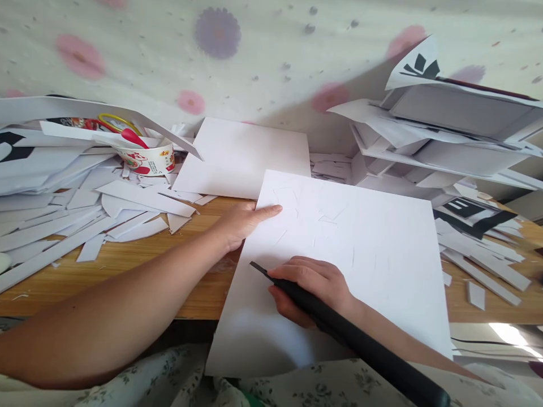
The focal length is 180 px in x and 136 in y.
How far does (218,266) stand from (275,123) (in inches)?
21.17

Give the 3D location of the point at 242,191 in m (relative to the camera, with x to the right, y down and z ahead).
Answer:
(-0.069, -0.037, 0.401)

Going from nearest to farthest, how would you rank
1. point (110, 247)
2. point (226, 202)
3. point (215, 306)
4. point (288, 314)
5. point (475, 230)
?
point (288, 314), point (215, 306), point (110, 247), point (226, 202), point (475, 230)

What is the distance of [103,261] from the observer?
0.237 metres

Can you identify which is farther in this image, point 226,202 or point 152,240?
point 226,202

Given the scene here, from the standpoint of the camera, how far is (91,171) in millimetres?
369

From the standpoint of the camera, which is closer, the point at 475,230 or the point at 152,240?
the point at 152,240

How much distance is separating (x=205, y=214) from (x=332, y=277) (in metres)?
0.260

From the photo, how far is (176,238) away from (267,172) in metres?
0.213

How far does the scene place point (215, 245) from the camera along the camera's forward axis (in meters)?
0.217

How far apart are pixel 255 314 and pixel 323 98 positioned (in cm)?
64.6

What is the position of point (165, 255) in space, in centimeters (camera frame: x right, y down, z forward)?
(-12.5, 8.0, 20.1)

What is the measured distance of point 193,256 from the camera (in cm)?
20.3

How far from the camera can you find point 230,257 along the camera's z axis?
28.0 cm

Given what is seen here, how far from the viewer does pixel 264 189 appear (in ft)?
0.917

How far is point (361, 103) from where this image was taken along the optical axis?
418 millimetres

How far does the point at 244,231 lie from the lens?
0.769ft

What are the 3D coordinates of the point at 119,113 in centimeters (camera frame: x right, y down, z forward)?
(-34.4, -27.2, 37.3)

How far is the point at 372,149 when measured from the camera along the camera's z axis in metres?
0.370

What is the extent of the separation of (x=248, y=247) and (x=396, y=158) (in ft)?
1.226

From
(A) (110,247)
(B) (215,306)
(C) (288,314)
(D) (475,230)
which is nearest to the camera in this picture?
(C) (288,314)

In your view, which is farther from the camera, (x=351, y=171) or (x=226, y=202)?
(x=351, y=171)

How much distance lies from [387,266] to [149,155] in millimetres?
506
